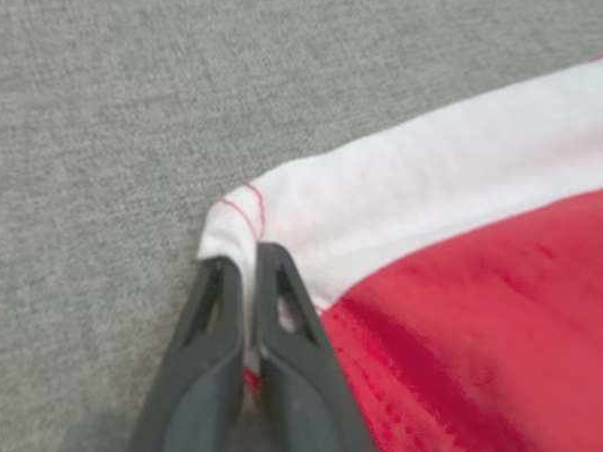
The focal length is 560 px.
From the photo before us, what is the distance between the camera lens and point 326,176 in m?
0.112

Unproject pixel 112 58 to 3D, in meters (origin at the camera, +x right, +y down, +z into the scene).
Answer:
(-0.040, -0.036, 0.114)

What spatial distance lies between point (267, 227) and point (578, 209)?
6.7 cm

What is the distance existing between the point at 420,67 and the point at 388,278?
0.059 m

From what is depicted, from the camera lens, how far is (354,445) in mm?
66

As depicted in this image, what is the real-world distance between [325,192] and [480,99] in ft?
0.153

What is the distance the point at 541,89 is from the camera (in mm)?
133

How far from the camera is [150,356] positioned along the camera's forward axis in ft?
0.295

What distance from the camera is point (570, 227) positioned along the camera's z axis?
0.383 feet

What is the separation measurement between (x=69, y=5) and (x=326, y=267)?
8.1 centimetres

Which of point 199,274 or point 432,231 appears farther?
point 432,231

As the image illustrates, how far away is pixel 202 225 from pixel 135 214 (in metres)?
0.012

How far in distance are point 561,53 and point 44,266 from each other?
138mm

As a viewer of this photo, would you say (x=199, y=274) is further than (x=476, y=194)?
No

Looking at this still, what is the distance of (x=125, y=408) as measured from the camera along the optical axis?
0.086 meters

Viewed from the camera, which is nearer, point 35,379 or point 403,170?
point 35,379

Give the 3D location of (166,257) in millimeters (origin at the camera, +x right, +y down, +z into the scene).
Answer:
(-24, 5, 98)

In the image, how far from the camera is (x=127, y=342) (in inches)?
3.54

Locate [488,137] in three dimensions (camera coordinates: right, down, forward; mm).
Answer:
(41, -19, 123)

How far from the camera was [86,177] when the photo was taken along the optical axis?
0.101 meters

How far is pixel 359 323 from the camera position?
3.93 inches
